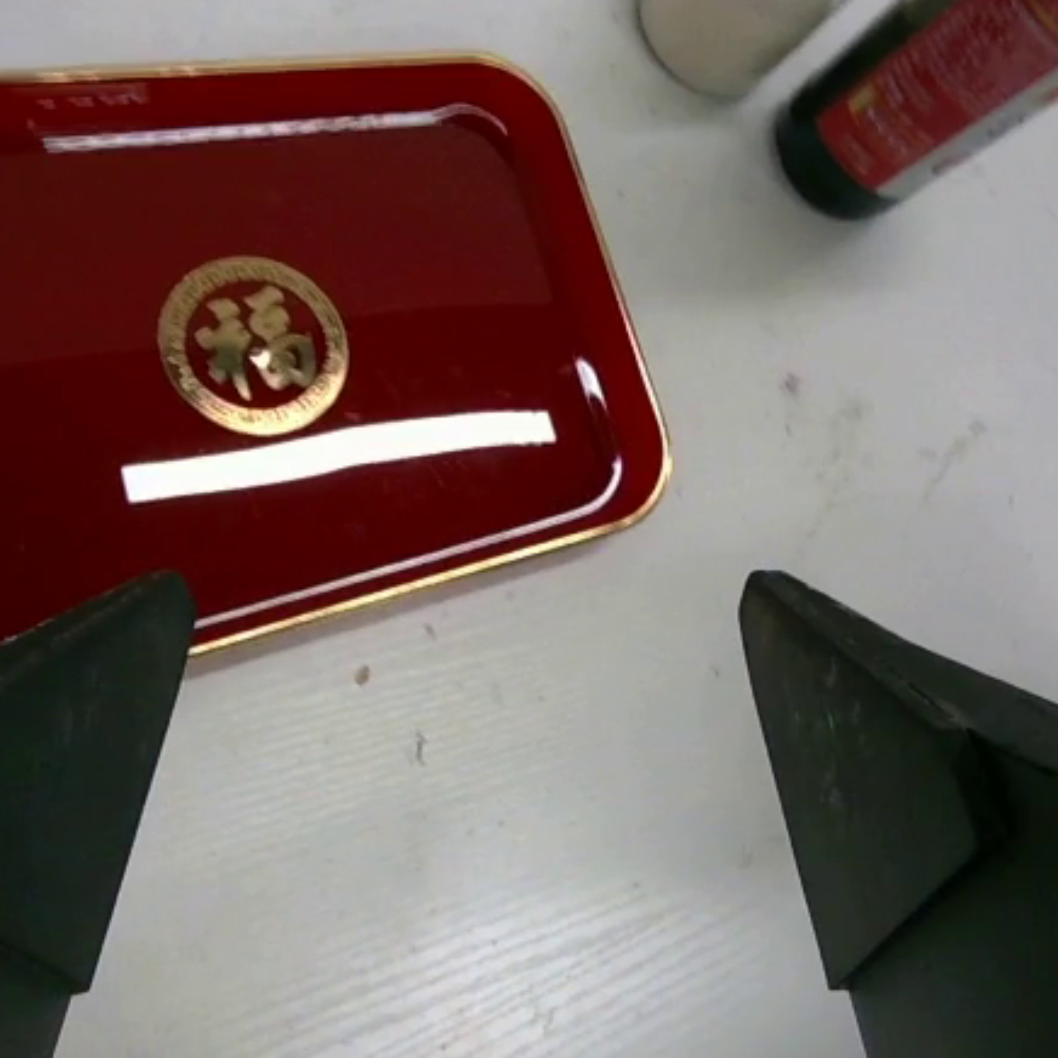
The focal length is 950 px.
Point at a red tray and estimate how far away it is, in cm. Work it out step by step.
Location: (270, 331)
Opposite edges: (167, 69), (234, 638)
Size in the image = sqrt((234 - 167)^2 + (638 - 69)^2) = 573 px
Actual size: about 16.8 cm
Depth = focal length * actual size / size in the image = 950 * 16.8 / 573 = 27.9 cm
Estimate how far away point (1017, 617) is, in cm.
38.7
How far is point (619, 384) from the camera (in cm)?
32.0
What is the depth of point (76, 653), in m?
0.11
